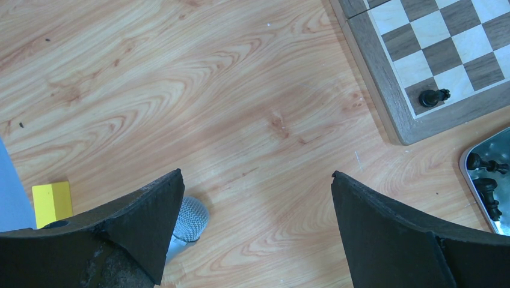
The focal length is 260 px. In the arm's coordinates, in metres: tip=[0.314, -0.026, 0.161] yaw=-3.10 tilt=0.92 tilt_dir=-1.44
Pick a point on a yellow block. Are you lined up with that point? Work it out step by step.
Yellow block: pixel (50, 194)
Going straight down, the gripper lands at: (272, 165)
Offset right in the picture ≈ -0.253 m
Offset up in the picture ≈ -0.039 m
Picture right, in the arm's axes = (cos(yaw), sin(yaw)) = (cos(-3.10), sin(-3.10)) = (-0.999, -0.042)
Picture up, in the arm's axes = (-sin(yaw), cos(yaw)) = (0.042, -0.999)
Move = offset right × picture right + offset up × picture up = -0.253 × (-0.999, -0.042) + (-0.039) × (0.042, -0.999) = (0.251, 0.050) m
New position = tip + move = (0.314, -0.026) + (0.251, 0.050) = (0.565, 0.024) m
Distance to move = √(0.251² + 0.050²) = 0.256 m
Lined up (within 0.02 m)? 0.256 ≥ 0.02, so no
